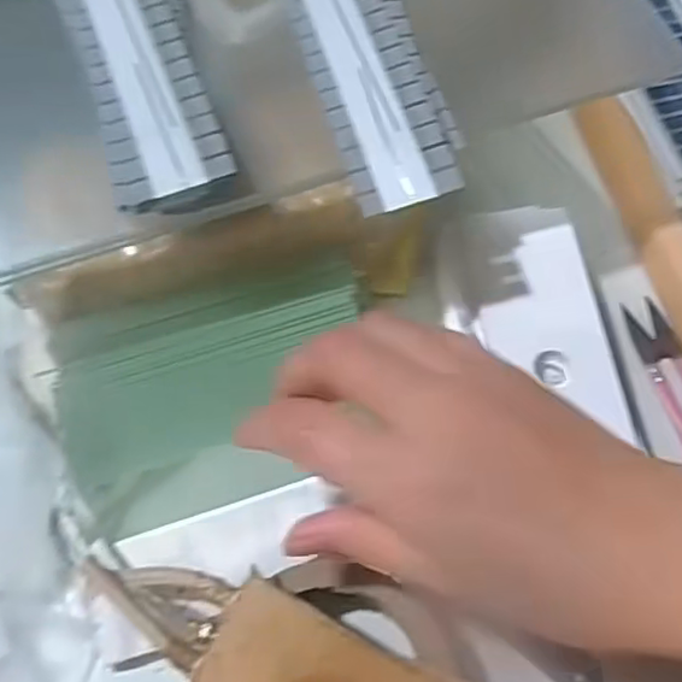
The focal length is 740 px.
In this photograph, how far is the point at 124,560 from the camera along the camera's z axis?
32.2cm

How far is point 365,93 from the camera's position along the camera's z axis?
289 mm

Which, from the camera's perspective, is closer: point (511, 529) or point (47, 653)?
point (511, 529)

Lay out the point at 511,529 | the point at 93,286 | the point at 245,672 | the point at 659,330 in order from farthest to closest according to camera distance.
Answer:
the point at 659,330 > the point at 93,286 > the point at 245,672 > the point at 511,529

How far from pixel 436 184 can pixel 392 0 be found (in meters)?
0.093

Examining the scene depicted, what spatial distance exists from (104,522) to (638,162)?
12.81 inches

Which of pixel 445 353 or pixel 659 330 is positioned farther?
pixel 659 330

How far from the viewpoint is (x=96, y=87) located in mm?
283

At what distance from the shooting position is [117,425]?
322 millimetres

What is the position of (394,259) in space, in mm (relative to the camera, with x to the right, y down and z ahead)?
(28, -42, 381)

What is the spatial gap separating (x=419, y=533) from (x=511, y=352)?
0.130m

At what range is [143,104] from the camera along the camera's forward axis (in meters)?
0.280

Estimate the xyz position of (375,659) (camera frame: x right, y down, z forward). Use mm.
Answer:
(12, 112, 269)

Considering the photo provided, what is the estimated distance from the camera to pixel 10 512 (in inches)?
12.29

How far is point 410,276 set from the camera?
384mm

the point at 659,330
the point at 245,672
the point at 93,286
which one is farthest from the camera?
the point at 659,330

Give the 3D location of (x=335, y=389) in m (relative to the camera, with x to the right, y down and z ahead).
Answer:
(-0.002, 0.016, 0.240)

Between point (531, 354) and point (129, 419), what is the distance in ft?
0.586

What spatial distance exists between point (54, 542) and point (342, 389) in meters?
0.156

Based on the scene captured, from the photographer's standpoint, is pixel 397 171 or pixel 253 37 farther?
pixel 253 37

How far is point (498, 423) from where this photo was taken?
0.225m

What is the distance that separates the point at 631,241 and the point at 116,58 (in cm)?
27.7

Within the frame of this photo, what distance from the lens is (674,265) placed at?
1.241ft
